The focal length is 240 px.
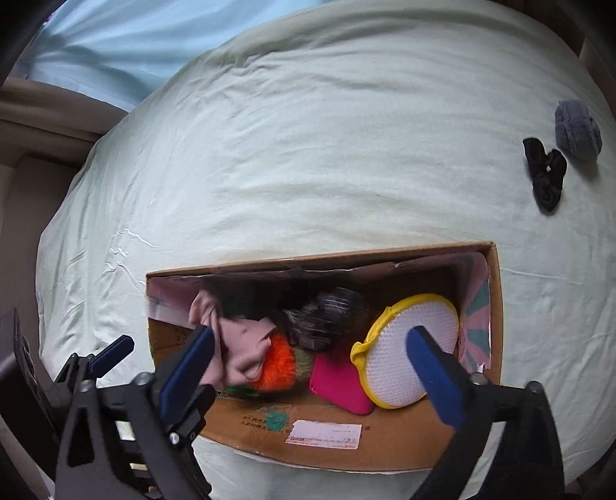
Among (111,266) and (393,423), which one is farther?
(111,266)

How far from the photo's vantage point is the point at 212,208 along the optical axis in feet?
1.019

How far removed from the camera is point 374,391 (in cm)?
16.4

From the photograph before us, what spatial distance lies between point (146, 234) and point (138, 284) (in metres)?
0.097

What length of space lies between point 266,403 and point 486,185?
345mm

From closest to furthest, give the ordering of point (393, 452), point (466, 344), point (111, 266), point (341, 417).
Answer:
point (393, 452) < point (466, 344) < point (341, 417) < point (111, 266)

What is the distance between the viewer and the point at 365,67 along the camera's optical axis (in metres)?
0.245

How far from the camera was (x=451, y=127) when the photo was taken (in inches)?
8.08

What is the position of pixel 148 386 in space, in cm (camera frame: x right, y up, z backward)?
(-6.0, -4.7, -6.5)

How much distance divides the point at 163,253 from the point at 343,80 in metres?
0.384

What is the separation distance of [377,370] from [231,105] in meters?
0.423

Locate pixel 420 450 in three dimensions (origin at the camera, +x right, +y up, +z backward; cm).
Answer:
(8.5, -14.2, -12.0)

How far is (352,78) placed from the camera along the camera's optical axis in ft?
0.822

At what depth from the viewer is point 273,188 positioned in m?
0.277

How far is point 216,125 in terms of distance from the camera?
330 millimetres

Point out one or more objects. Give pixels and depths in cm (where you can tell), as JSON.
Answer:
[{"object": "pink cloth", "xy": [242, 347], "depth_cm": 19.4}, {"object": "black scrunchie", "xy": [545, 176]}, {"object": "cardboard box", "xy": [385, 446], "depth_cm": 13.7}, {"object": "black patterned cloth", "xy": [323, 315], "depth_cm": 18.4}]

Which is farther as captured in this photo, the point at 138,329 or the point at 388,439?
the point at 138,329

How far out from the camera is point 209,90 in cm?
35.2
